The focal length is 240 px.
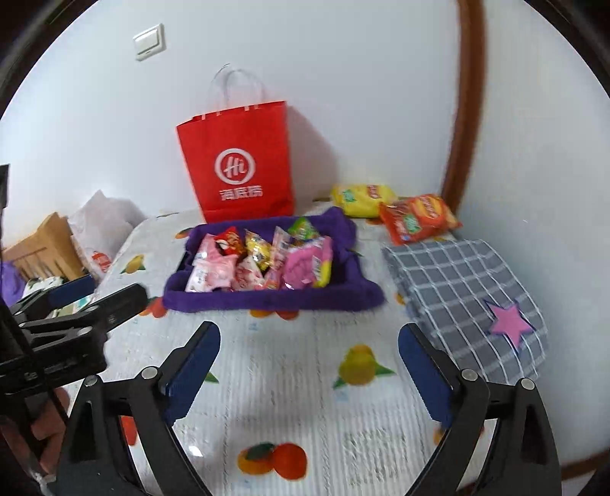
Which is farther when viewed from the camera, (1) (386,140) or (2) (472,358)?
(1) (386,140)

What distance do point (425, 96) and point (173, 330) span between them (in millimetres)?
769

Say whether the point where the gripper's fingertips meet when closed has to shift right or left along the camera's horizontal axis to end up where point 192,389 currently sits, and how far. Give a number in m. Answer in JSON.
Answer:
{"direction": "left", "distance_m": 0.049}

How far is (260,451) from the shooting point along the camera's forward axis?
0.207 m

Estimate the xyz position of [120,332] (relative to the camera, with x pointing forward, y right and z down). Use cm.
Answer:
(32.6, -36.3, 13.9)

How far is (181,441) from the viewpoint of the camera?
203 millimetres

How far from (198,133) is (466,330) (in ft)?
1.949

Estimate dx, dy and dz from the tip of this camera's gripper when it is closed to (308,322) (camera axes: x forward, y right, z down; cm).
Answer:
(22.3, -0.3, 6.0)

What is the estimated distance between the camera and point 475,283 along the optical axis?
35.4 centimetres

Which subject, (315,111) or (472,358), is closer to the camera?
(472,358)

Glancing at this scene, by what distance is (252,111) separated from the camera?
0.374 metres

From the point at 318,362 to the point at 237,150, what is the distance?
413 millimetres

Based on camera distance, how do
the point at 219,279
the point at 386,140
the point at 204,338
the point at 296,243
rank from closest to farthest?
the point at 204,338 < the point at 219,279 < the point at 296,243 < the point at 386,140

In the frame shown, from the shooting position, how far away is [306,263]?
37.7 cm

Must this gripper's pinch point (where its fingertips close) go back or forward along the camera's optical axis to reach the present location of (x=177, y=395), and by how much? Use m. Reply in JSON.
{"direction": "back", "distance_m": 0.064}

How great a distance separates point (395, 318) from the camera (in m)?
0.347

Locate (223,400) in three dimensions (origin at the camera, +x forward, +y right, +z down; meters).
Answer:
(0.257, -0.115, 0.186)

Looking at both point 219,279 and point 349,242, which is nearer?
point 219,279

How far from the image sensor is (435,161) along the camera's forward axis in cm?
57.7

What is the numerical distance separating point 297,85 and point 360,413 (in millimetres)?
627

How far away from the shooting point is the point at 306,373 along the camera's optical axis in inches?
11.42

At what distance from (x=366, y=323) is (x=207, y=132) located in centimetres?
46.1

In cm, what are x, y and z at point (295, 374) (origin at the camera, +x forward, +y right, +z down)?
(28.9, -1.9, 15.4)

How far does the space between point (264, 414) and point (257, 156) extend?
0.453 metres

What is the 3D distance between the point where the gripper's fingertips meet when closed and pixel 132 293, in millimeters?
111

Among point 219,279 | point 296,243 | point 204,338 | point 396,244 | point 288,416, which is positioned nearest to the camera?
point 204,338

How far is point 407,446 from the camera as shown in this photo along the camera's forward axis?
0.200m
